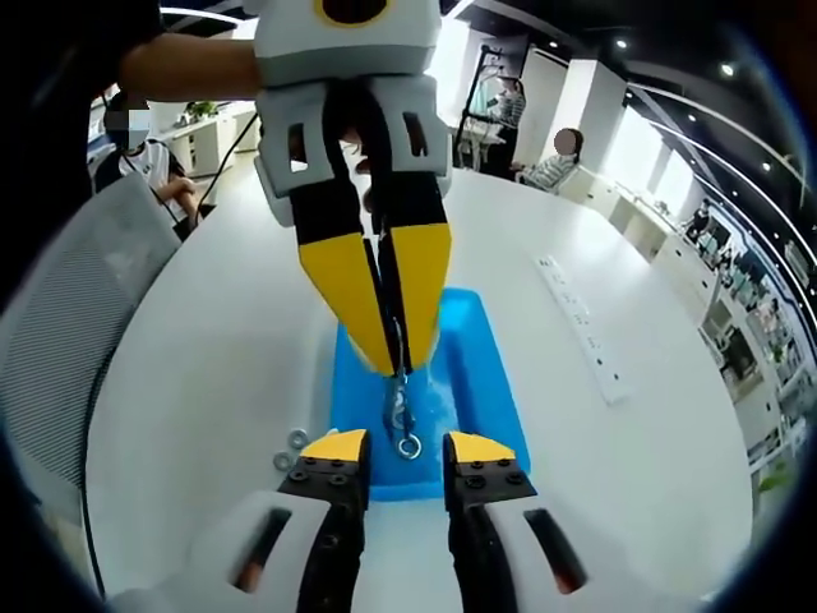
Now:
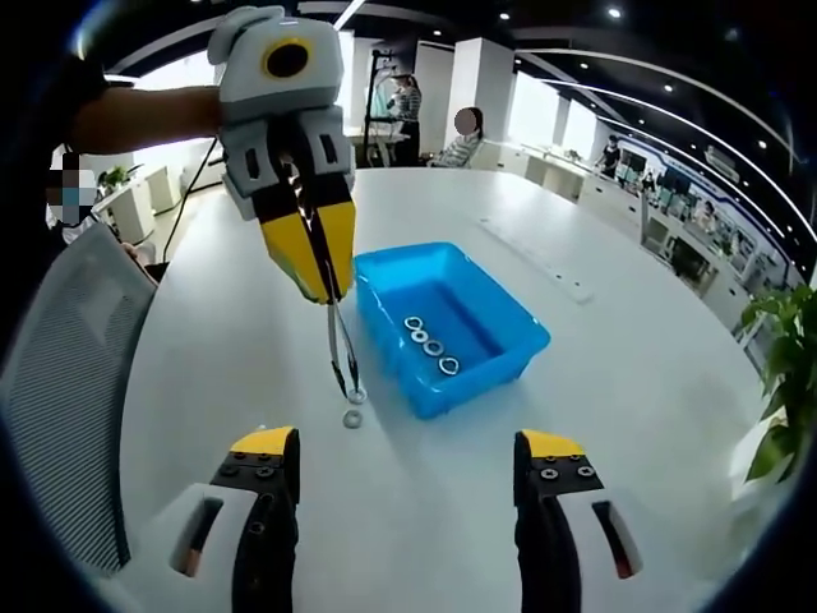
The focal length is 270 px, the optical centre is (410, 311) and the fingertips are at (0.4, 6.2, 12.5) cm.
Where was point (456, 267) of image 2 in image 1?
[473, 325]
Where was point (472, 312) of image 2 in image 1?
[472, 388]
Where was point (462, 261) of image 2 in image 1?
[482, 318]
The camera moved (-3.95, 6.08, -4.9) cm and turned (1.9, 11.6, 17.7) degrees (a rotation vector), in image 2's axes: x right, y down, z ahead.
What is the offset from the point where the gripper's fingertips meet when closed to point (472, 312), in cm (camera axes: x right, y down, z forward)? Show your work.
In image 1: (472, 388)
Lens distortion: small
Corrected for the turn = (472, 388) rotated by (-1.9, -11.6, -17.7) degrees = (439, 381)
Shift in y = 381 − 312 = 69 px
Pixels from centre = 381 − 311 = 70 px
Depth = (focal length × move down − pixels from centre × move ahead) ÷ shift = (270 × 6.08 − 70 × (-4.9)) ÷ 69 = (1641.6 − (-343)) ÷ 69 = 1984.6 ÷ 69 = 28.8 cm
Right of the camera ≈ 6.8 cm
Down from the camera ≈ 0.0 cm
Offset = (right, down, depth) − fingertips = (6.8, 0.0, 28.8) − (0.4, 6.2, 12.5) = (6.4, -6.2, 16.3) cm
Between the fingers? no
